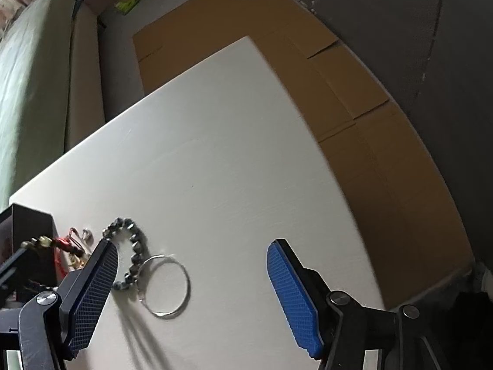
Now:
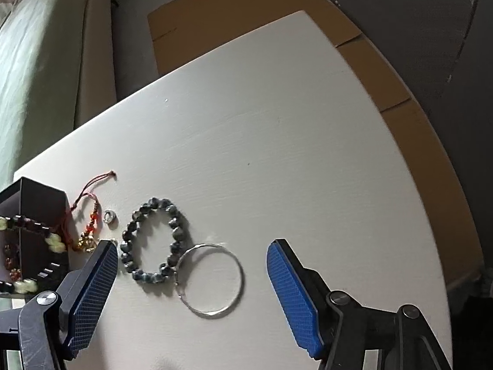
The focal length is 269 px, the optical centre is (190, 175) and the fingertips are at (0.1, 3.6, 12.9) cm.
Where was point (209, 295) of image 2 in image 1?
[164, 299]
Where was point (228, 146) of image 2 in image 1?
[179, 170]
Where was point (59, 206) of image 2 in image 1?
[47, 228]
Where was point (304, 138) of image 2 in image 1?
[242, 160]
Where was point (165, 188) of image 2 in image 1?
[129, 209]
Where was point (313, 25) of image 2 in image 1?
[255, 50]
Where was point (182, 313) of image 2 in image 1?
[144, 314]
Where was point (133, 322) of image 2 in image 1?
[107, 323]
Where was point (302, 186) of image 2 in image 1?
[238, 203]
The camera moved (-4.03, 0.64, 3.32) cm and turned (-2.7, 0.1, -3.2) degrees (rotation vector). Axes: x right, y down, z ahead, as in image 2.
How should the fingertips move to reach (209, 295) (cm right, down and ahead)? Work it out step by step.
Same point in image 1: (164, 299)
Lens distortion: too large to triangulate
Depth by eye ~ 17.2 cm
Right of the camera ~ 1.3 cm
Down from the camera ~ 8.3 cm
From the fingertips = (right, down, depth) - fingertips = (1.3, 8.3, 17.2) - (0.1, 3.6, 12.9) = (1.2, 4.7, 4.3) cm
Between the fingers? no
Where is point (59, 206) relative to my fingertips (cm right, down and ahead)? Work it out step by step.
Same point in image 1: (47, 228)
Lens distortion: too large to triangulate
Depth by eye ~ 26.2 cm
Right of the camera ~ -14.0 cm
Down from the camera ~ 3.3 cm
From the fingertips = (right, down, depth) - fingertips = (-14.0, 3.3, 26.2) - (0.1, 3.6, 12.9) = (-14.1, -0.3, 13.3) cm
Between the fingers? no
